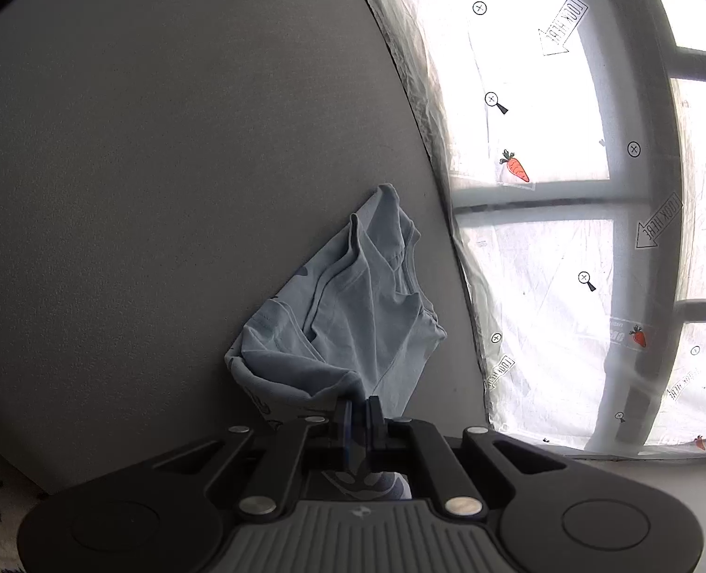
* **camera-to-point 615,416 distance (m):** 0.773
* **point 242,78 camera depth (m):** 0.254
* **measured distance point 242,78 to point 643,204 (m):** 0.683
